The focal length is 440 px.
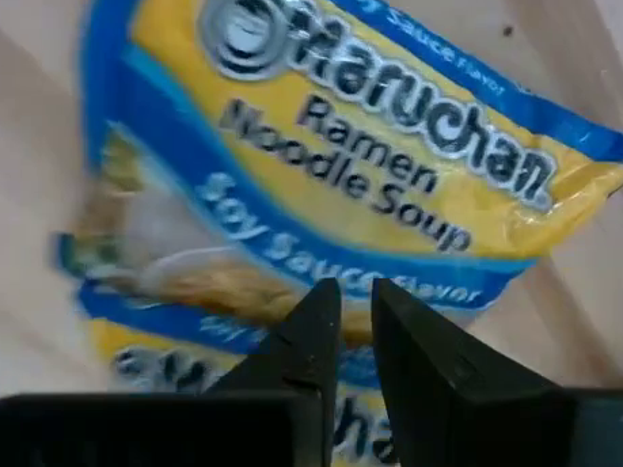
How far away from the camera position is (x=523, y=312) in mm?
178

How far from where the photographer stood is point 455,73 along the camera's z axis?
0.386 feet

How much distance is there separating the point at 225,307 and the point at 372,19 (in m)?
0.092

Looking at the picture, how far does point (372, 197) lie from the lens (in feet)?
0.406

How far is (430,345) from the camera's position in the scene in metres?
0.072

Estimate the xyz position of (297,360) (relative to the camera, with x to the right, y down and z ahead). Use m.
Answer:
(-0.002, 0.019, 0.066)

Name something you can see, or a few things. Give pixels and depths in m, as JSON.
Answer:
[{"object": "top packet", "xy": [338, 148], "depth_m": 0.118}]

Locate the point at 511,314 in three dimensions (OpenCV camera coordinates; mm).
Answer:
(82, 33, 178)

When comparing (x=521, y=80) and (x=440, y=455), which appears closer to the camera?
(x=440, y=455)

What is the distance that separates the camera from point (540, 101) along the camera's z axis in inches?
4.85

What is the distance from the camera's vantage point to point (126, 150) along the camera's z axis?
120 mm

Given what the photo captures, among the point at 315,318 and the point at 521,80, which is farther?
the point at 521,80

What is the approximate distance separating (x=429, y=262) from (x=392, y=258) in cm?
1.2

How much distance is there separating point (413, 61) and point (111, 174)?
0.288 ft

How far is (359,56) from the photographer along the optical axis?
0.112m

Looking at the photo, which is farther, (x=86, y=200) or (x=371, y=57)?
(x=86, y=200)

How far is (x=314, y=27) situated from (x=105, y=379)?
18.7cm

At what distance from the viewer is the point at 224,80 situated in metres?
0.111
